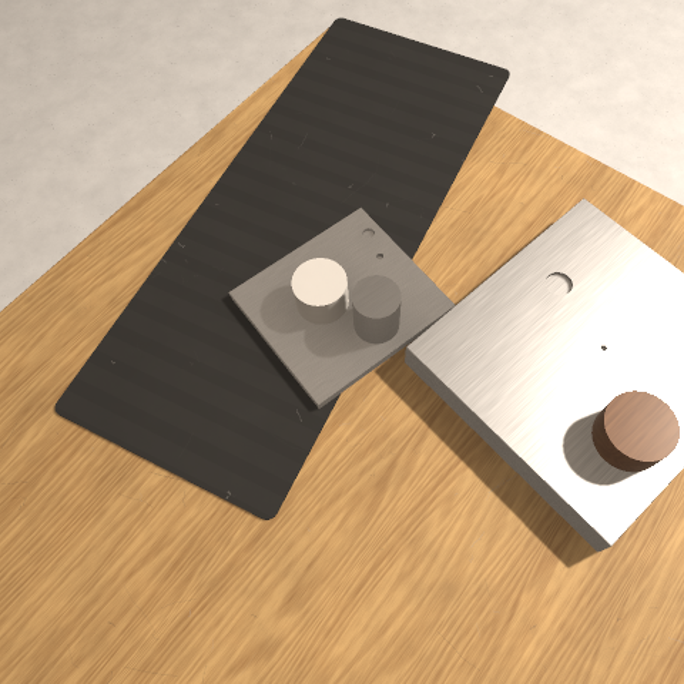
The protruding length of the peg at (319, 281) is 1.2 inches.
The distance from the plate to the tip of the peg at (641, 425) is 1.1 inches.
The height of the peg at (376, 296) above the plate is 1.8 inches.
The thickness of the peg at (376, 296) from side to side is 1.5 inches.
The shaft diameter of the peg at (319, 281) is 1.8 inches.
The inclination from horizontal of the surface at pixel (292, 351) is 0 degrees.
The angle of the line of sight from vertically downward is 26 degrees.
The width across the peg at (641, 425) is 2.0 inches.
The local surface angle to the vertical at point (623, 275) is 90 degrees.
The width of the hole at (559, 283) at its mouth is 0.9 inches.
